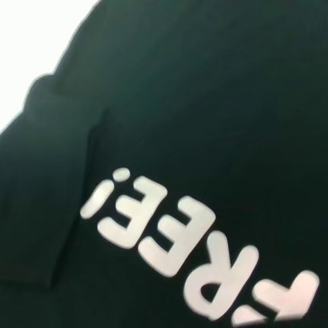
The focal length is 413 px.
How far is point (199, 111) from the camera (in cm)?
34.4
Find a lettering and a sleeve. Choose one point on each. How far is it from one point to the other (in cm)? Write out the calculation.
Lettering: pixel (185, 238), depth ≈ 28.5 cm
Sleeve: pixel (42, 198), depth ≈ 35.1 cm
Offset across the image ≈ 11.5 cm
Depth offset = 35.1 − 28.5 = 6.6 cm
Distance = √(offset across the image² + depth offset²) = √(11.5² + 6.6²) = 13.3 cm
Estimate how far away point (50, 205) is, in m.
0.34
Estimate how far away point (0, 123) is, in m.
0.43
